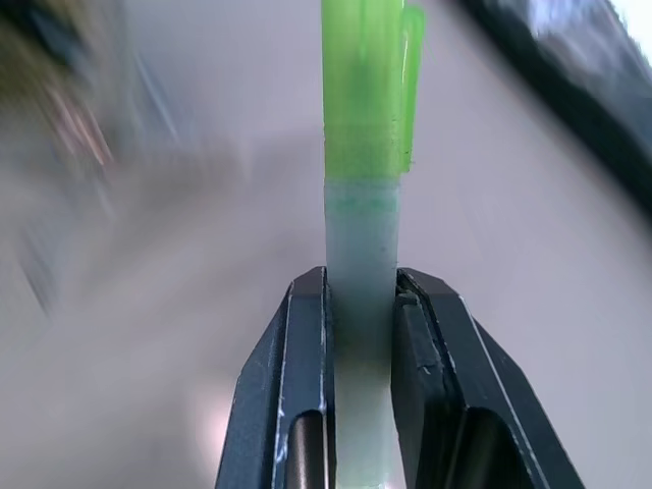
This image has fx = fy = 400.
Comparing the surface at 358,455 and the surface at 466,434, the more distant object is the surface at 358,455.
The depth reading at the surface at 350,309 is 82 mm.
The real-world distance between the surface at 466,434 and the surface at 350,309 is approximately 32 mm.
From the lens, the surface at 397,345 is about 79 mm away.
